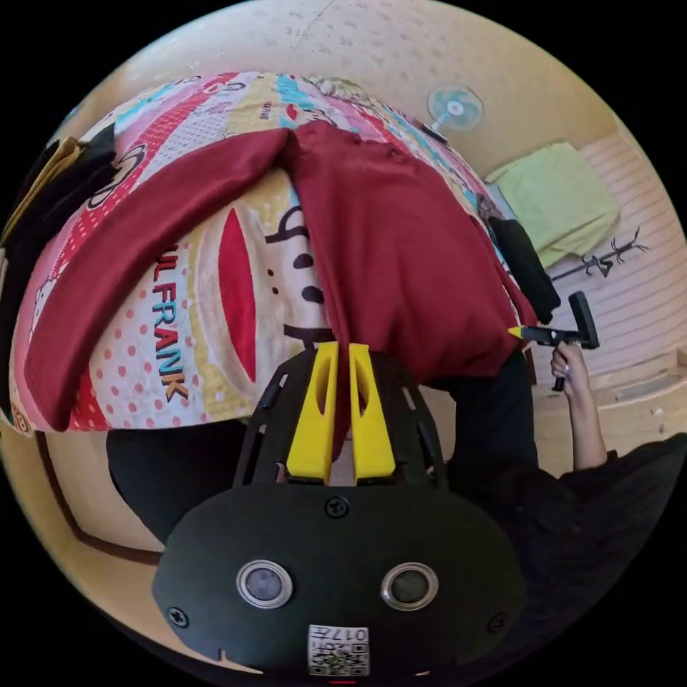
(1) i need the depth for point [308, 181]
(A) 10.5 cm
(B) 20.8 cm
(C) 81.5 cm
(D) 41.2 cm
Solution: B
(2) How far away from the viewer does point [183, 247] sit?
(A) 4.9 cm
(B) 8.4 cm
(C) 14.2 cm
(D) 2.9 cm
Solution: C
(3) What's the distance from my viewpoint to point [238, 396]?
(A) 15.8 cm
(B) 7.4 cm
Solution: A
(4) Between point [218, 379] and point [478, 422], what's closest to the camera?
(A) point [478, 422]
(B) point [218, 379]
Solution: B
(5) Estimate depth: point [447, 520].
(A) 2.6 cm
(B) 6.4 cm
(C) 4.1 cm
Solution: C
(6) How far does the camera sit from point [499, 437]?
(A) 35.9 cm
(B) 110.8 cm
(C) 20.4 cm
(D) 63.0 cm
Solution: A
